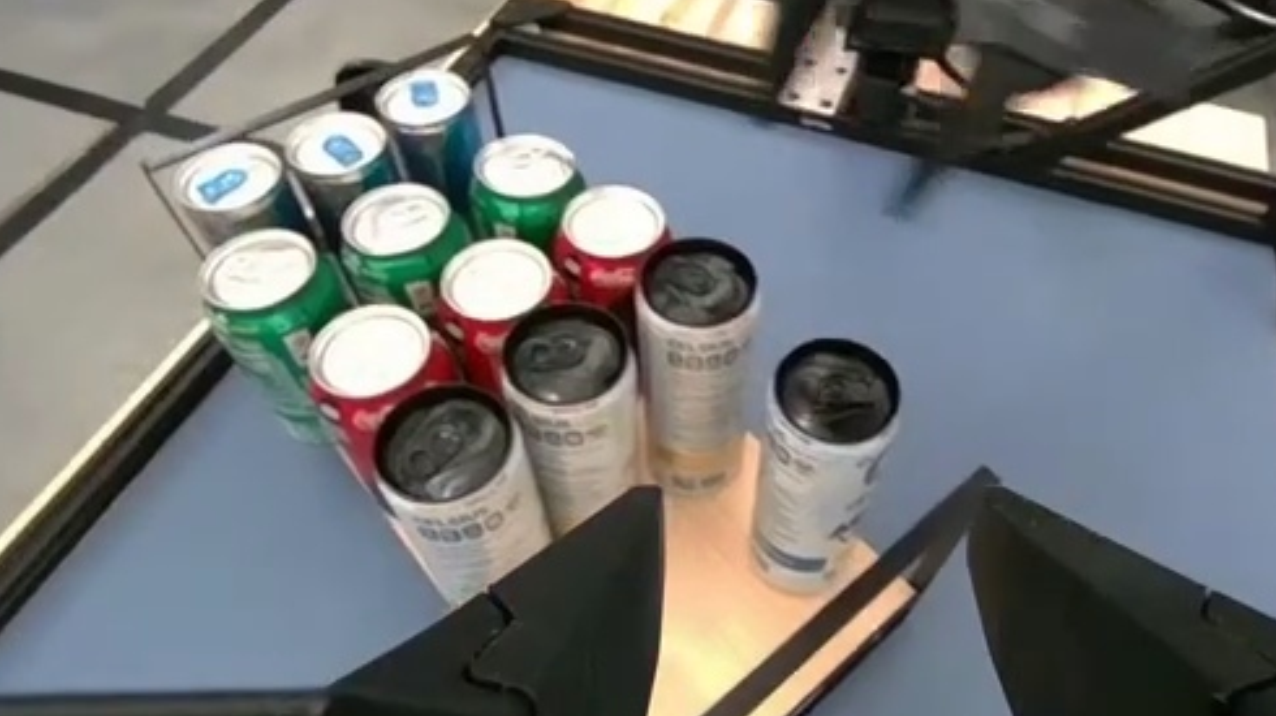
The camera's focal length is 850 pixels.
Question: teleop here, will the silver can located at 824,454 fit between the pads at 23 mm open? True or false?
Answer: False

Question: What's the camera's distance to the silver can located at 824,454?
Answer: Roughly 355 mm

